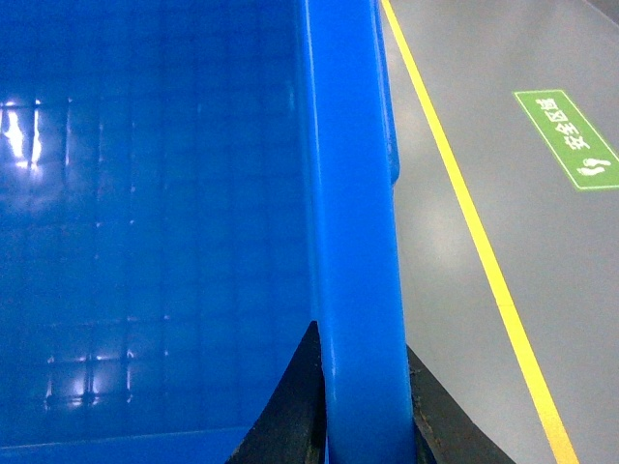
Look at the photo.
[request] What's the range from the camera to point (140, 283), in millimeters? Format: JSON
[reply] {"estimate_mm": 235}
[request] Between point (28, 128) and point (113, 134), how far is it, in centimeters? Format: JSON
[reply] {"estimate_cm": 5.7}
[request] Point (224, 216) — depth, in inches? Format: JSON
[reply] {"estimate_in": 9.6}
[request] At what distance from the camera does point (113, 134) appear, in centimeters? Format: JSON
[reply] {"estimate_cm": 25.3}
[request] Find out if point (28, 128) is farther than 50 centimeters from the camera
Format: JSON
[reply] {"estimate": false}
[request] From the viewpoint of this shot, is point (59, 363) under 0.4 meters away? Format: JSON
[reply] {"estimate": true}
